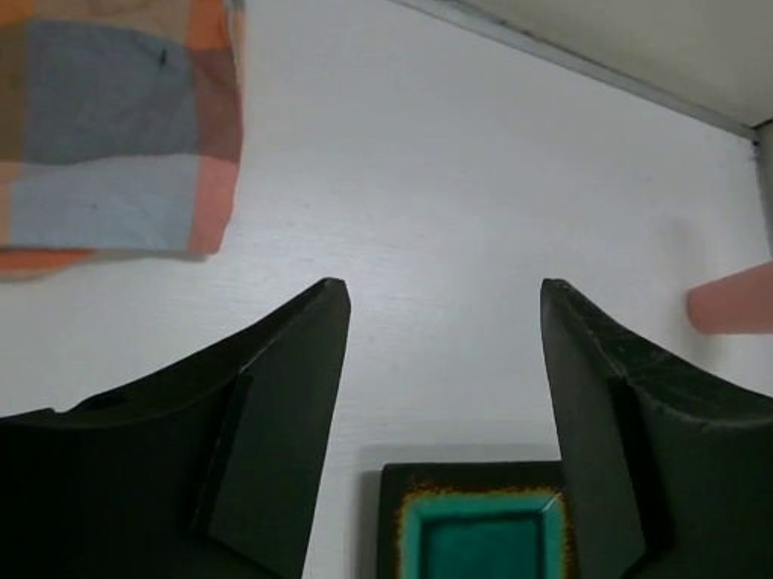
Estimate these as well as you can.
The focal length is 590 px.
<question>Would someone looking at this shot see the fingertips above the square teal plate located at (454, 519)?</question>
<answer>Yes.</answer>
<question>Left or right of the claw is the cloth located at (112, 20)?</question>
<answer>Left.</answer>
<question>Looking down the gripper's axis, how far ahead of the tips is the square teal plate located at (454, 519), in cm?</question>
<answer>3.1 cm.</answer>
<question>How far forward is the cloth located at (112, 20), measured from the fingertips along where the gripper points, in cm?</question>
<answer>29.6 cm.</answer>
